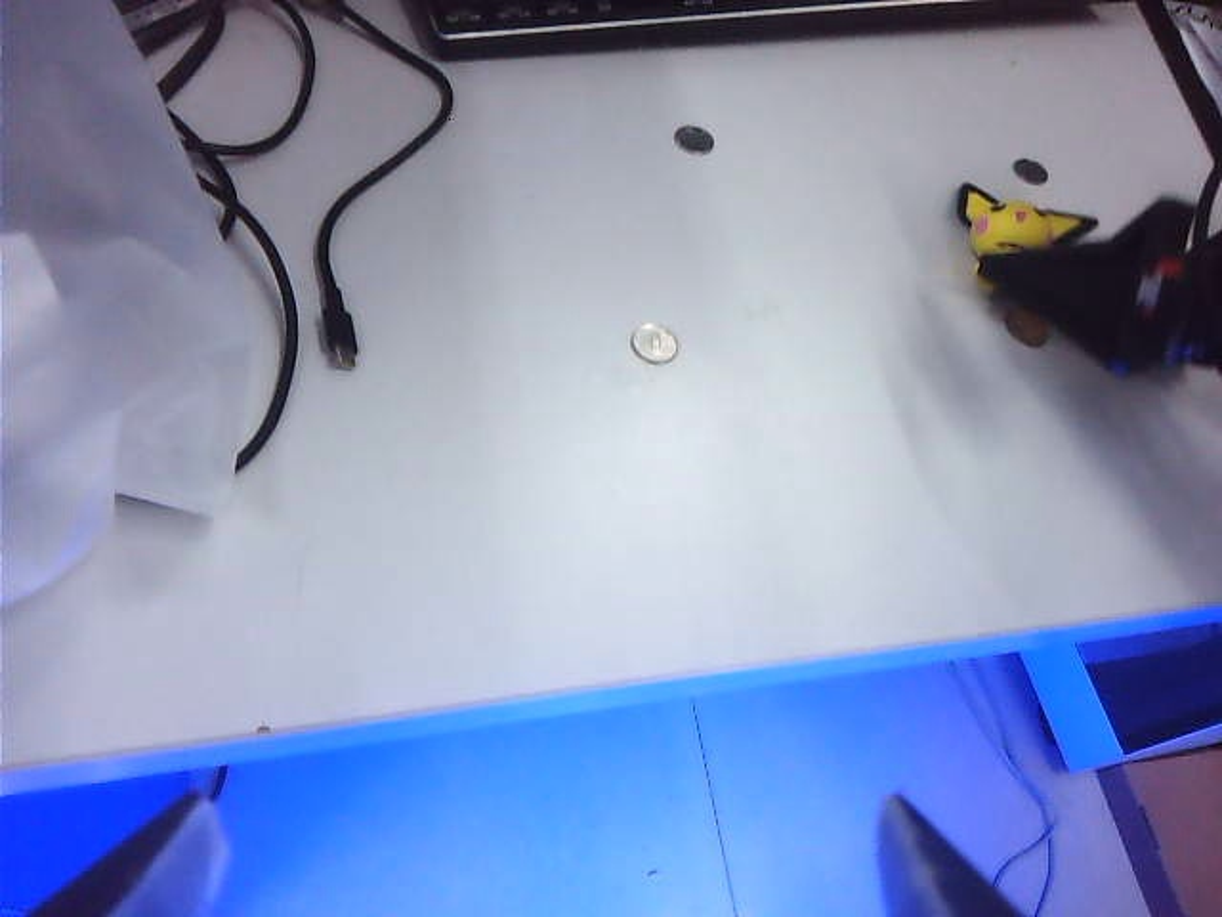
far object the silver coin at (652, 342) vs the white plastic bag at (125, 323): silver coin
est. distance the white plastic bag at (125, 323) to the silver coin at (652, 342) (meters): 0.18
